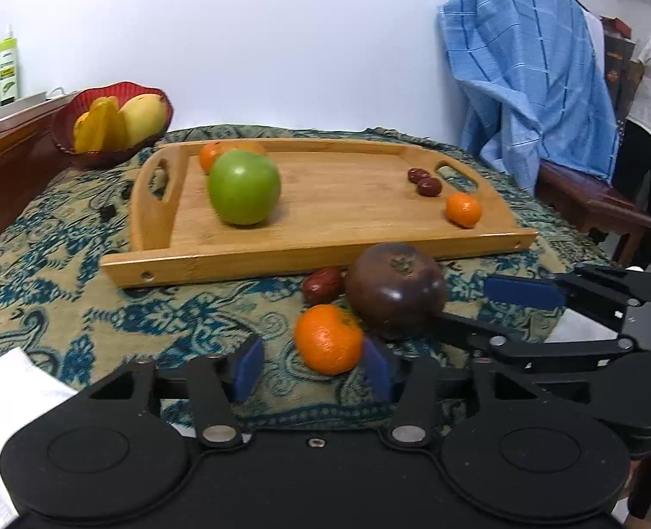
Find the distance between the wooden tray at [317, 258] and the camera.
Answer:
~22cm
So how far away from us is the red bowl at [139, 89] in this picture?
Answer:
~47cm
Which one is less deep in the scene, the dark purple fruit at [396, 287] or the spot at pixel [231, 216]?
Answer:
The dark purple fruit at [396, 287]
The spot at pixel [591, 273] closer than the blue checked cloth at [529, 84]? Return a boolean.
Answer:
True
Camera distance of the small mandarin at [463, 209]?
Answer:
~29cm
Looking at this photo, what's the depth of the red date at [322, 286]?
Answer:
~21cm
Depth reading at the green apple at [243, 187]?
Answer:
~23cm
